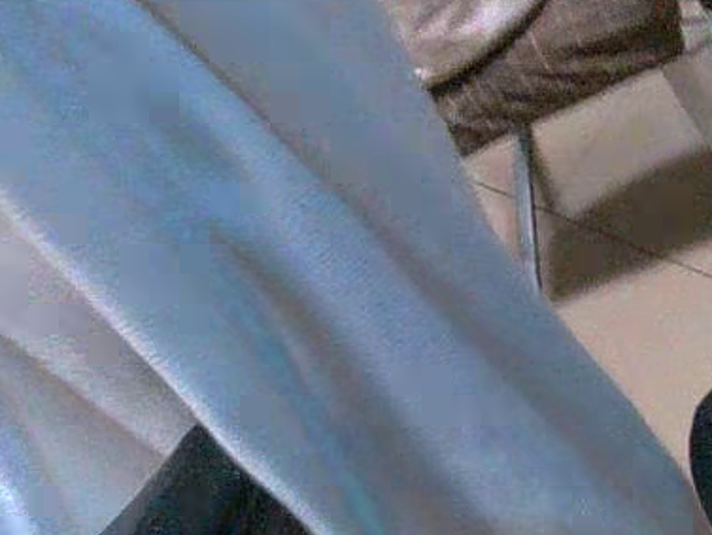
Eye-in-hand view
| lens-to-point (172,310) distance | 82 mm |
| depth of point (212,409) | 79 mm |
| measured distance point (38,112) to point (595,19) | 684 mm |
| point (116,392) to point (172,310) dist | 22 mm |
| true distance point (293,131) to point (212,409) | 41 mm |
